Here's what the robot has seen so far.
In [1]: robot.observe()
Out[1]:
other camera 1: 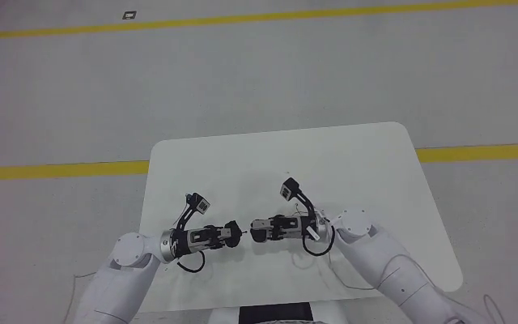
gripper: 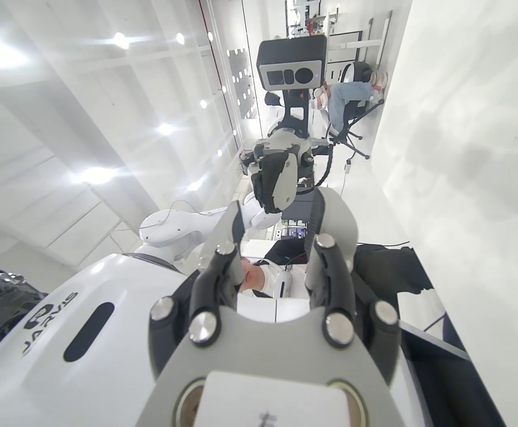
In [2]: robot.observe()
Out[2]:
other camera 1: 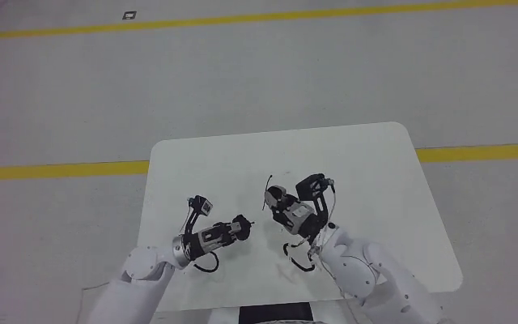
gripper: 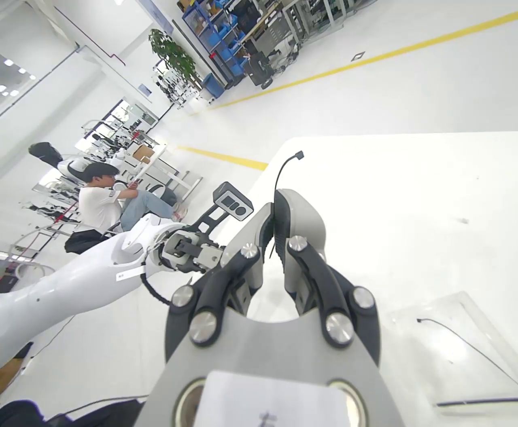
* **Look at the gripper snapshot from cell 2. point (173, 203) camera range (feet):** 9.2
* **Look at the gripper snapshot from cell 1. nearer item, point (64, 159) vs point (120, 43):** point (64, 159)
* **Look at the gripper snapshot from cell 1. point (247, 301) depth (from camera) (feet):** 1.2
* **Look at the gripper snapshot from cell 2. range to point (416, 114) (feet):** 4.2
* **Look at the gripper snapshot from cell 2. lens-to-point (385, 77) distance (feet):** 5.5
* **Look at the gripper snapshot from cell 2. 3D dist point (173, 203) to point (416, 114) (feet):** 10.2
